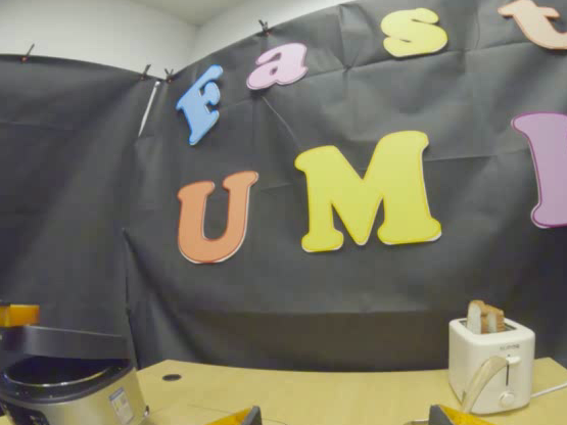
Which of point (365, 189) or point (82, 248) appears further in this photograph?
point (82, 248)

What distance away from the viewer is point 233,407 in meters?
0.558

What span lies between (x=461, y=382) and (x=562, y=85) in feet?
2.720

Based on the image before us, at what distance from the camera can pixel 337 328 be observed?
765 mm

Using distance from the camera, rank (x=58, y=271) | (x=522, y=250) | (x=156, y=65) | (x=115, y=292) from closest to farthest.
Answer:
1. (x=522, y=250)
2. (x=58, y=271)
3. (x=115, y=292)
4. (x=156, y=65)

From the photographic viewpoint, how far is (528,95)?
62.2 centimetres

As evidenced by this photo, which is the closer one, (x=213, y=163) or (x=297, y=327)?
(x=297, y=327)

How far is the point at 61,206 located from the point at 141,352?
0.679 m

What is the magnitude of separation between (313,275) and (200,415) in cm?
46.4

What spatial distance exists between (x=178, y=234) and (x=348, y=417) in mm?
863

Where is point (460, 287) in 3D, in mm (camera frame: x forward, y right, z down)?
(639, 381, 170)

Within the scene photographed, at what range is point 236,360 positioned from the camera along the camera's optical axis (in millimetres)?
911

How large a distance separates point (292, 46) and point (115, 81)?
828mm

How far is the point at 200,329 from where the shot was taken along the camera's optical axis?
1000 millimetres

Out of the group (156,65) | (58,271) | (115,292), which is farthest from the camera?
(156,65)

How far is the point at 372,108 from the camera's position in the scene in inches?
33.32

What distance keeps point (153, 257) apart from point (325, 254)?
63.4cm

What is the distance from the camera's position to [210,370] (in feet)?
2.799

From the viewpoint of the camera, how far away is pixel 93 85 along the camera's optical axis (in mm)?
1239

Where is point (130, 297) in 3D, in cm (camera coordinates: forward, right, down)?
(112.6, -58.0, 31.9)

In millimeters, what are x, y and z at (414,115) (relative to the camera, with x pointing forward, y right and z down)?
(778, 310, -292)

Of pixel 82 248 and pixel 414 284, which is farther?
pixel 82 248

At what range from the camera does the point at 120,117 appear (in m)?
1.304
